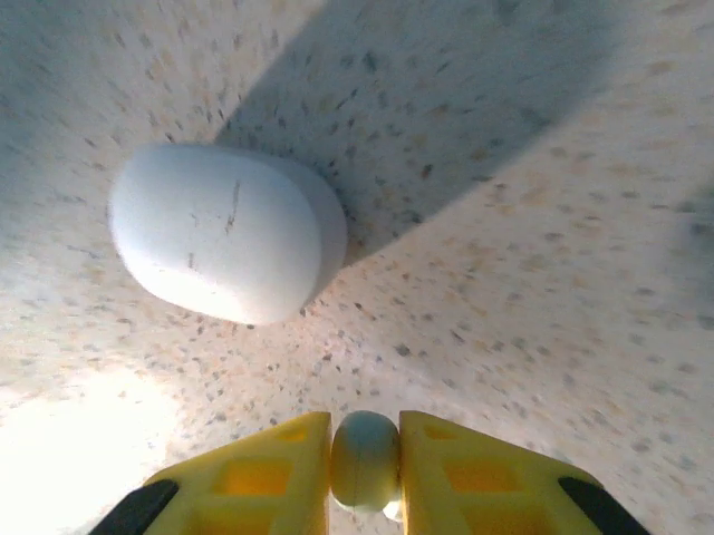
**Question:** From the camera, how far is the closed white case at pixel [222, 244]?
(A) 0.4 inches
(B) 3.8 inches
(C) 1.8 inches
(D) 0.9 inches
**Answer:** (B) 3.8 inches

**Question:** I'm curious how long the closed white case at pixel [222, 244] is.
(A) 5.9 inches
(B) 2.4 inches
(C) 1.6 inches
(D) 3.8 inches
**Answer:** (B) 2.4 inches

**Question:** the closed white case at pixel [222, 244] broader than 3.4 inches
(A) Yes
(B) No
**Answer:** (B) No

